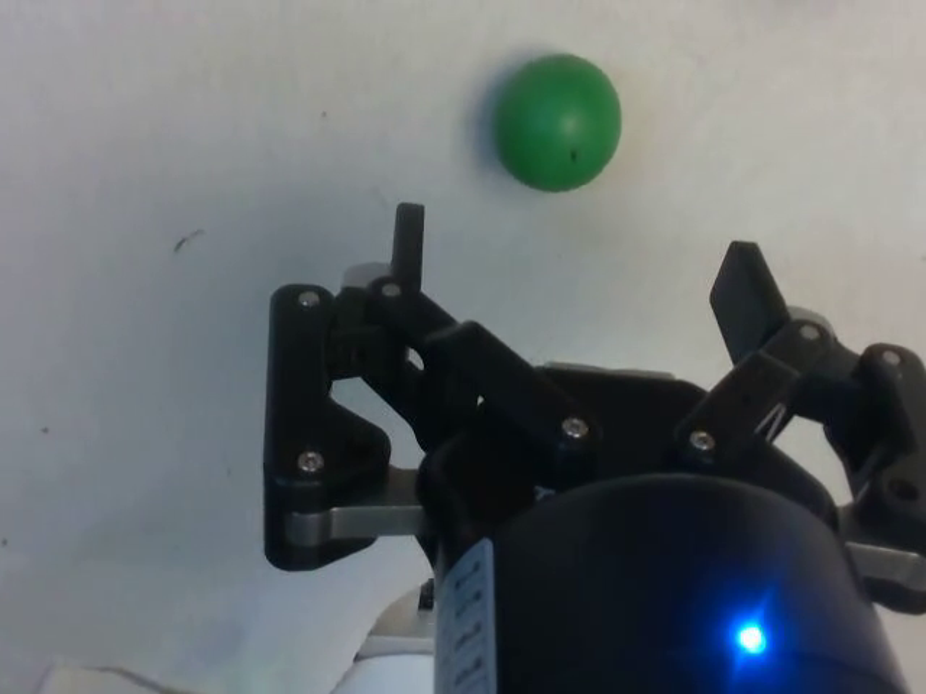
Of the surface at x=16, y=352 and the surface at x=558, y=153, the surface at x=558, y=153 is higher.
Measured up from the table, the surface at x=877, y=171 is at 0.000 metres.
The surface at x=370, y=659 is 0.019 metres above the table.
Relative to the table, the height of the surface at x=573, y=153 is 0.038 metres.
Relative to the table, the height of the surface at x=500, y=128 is 0.027 metres.
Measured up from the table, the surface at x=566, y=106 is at 0.037 metres.
